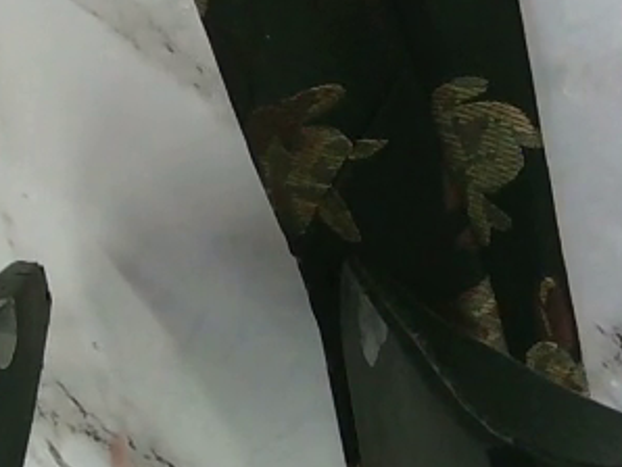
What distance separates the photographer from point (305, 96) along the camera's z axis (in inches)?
5.55

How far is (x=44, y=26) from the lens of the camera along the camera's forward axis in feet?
0.492

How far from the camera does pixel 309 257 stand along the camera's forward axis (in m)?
0.156

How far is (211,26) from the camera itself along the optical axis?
142mm

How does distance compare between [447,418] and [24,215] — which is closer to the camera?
[447,418]

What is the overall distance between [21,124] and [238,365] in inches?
2.62

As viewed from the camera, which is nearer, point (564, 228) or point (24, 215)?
point (564, 228)

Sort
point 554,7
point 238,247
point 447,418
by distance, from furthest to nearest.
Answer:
1. point 238,247
2. point 554,7
3. point 447,418

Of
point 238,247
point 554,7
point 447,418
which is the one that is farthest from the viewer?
point 238,247

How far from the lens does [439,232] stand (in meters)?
0.145

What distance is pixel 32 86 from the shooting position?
0.156 metres

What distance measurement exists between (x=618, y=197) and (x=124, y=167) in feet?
0.295

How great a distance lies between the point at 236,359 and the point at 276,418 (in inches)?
0.60

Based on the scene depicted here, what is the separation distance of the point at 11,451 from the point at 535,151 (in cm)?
9.6

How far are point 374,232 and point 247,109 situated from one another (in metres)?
0.032

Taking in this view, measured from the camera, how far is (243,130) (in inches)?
5.88

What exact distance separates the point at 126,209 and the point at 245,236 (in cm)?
2.5

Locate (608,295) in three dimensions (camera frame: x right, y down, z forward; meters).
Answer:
(0.052, 0.010, 0.150)

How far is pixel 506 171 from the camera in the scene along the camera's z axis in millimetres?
140

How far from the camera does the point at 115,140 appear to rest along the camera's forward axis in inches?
6.18

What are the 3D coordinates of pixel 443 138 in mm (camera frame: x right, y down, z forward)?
(22, -16, 140)

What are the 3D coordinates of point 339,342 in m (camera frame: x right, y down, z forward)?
(0.005, 0.021, 0.165)
